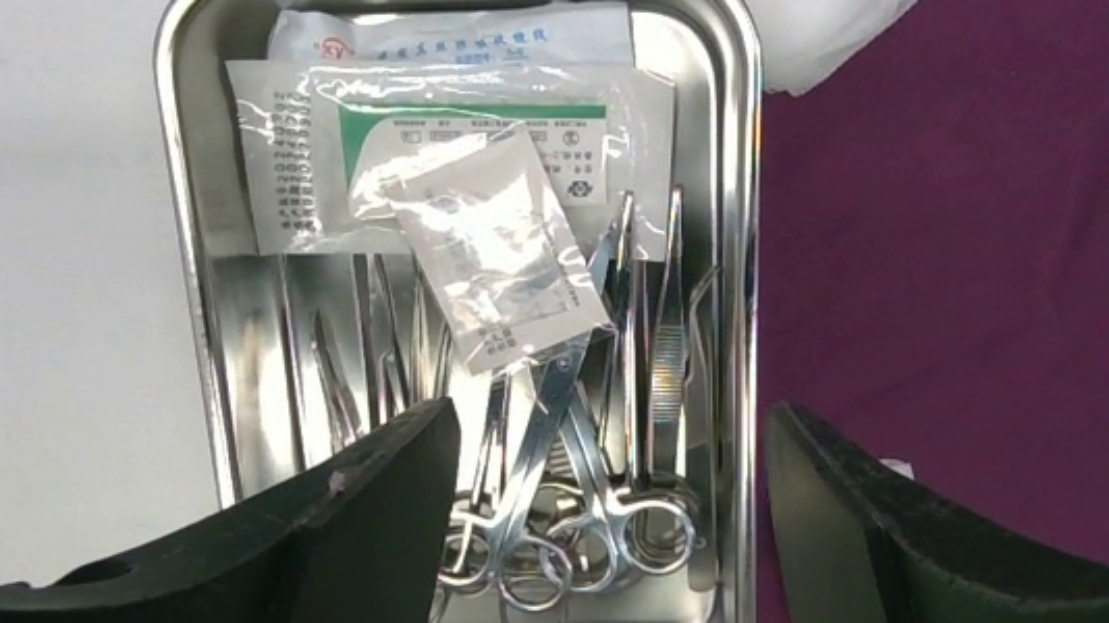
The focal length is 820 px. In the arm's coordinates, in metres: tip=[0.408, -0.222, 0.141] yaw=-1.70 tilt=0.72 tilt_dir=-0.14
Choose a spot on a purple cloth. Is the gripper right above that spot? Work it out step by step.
Purple cloth: at (1031, 223)
Spot straight below the gripper: (620, 317)
Error right in the image ≈ 0.133 m
Error up in the image ≈ 0.028 m
Image right, in the arm's axes = (cos(yaw), sin(yaw)) = (cos(-1.70), sin(-1.70)) = (-0.129, -0.992)
Image up, in the arm's axes = (-sin(yaw), cos(yaw)) = (0.992, -0.129)
Move = error right * image right + error up * image up = 0.133 * (-0.129, -0.992) + 0.028 * (0.992, -0.129) = (0.011, -0.136) m
Target = tip + move = (0.408, -0.222) + (0.011, -0.136) = (0.419, -0.358) m
Length of the move = sqrt(0.011^2 + (-0.136)^2) = 0.136 m
Lined up (within 0.02 m)? 0.136 >= 0.02, so no
